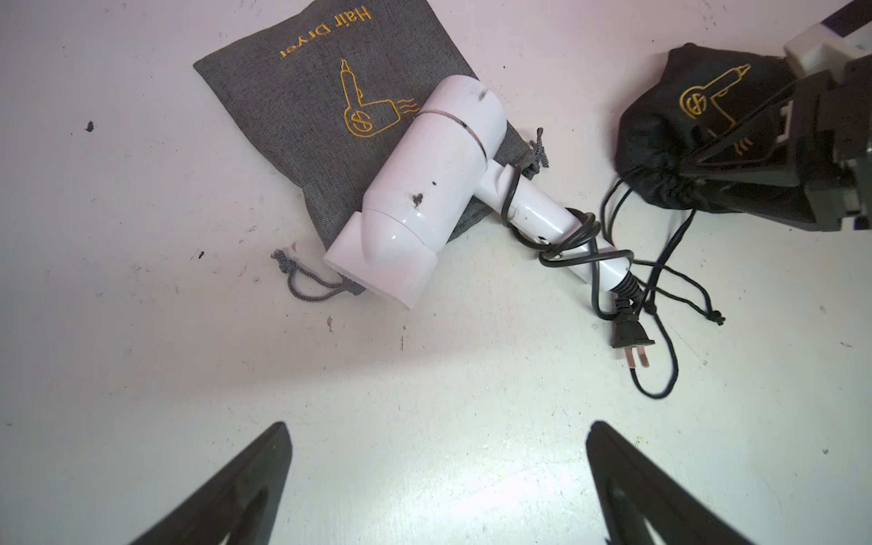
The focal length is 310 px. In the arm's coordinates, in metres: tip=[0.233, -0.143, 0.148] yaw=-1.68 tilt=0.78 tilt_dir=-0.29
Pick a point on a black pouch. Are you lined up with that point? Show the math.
Black pouch: at (715, 84)
Spot straight below the gripper: (405, 397)
Offset right in the picture ≈ 0.267 m
Offset up in the picture ≈ 0.249 m
Picture right, in the arm's axes = (cos(yaw), sin(yaw)) = (cos(-1.68), sin(-1.68)) = (-0.109, -0.994)
Picture up, in the arm's axes = (-sin(yaw), cos(yaw)) = (0.994, -0.109)
Move = offset right × picture right + offset up × picture up = 0.267 × (-0.109, -0.994) + 0.249 × (0.994, -0.109) = (0.218, -0.293) m
Goal = tip + move = (0.233, -0.143) + (0.218, -0.293) = (0.451, -0.436) m
Length of the move = √(0.218² + (-0.293)²) = 0.365 m
Lined up (within 0.02 m)? 0.365 ≥ 0.02, so no
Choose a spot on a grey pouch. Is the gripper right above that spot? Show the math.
Grey pouch: at (322, 86)
Spot straight below the gripper: (405, 397)
Offset right in the picture ≈ -0.074 m
Offset up in the picture ≈ 0.220 m
Picture right, in the arm's axes = (cos(yaw), sin(yaw)) = (cos(-1.68), sin(-1.68)) = (-0.109, -0.994)
Picture up, in the arm's axes = (-sin(yaw), cos(yaw)) = (0.994, -0.109)
Move = offset right × picture right + offset up × picture up = -0.074 × (-0.109, -0.994) + 0.220 × (0.994, -0.109) = (0.227, 0.050) m
Goal = tip + move = (0.233, -0.143) + (0.227, 0.050) = (0.460, -0.093) m
Length of the move = √(0.227² + 0.050²) = 0.232 m
Lined up (within 0.02 m)? 0.232 ≥ 0.02, so no
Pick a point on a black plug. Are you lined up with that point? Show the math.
Black plug: at (628, 335)
Spot straight below the gripper: (405, 397)
Offset right in the picture ≈ 0.173 m
Offset up in the picture ≈ 0.042 m
Picture right, in the arm's axes = (cos(yaw), sin(yaw)) = (cos(-1.68), sin(-1.68)) = (-0.109, -0.994)
Picture up, in the arm's axes = (-sin(yaw), cos(yaw)) = (0.994, -0.109)
Move = offset right × picture right + offset up × picture up = 0.173 × (-0.109, -0.994) + 0.042 × (0.994, -0.109) = (0.023, -0.177) m
Goal = tip + move = (0.233, -0.143) + (0.023, -0.177) = (0.256, -0.320) m
Length of the move = √(0.023² + (-0.177)²) = 0.178 m
Lined up (within 0.02 m)? 0.178 ≥ 0.02, so no
